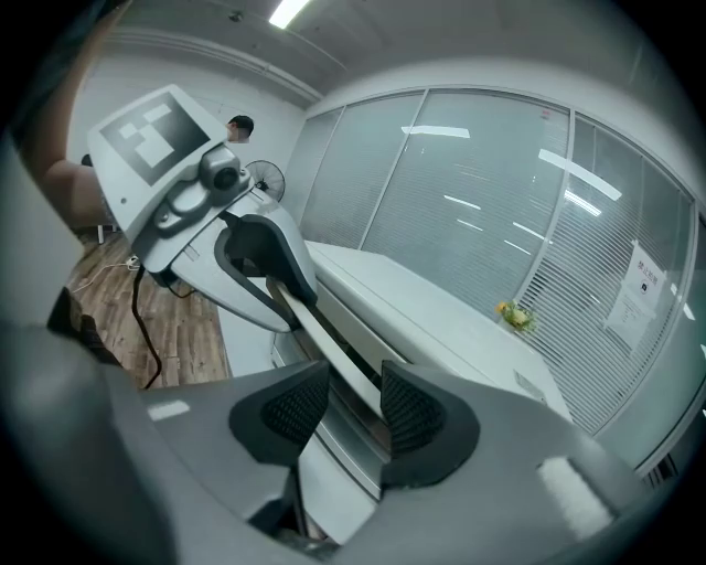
Query: Please tell me the depth of point (x=410, y=319) as seen from the camera.
Result: Close to 14.0 cm.
Query: Please tell me the depth of point (x=468, y=246) as seen from the camera.
Result: Close to 82.0 cm.
Query: Please tell me the depth of point (x=310, y=302) as seen from the camera.
Result: Close to 14.3 cm.
Query: Please tell me the depth of point (x=356, y=184) as seen from the camera.
Result: Close to 136.7 cm.
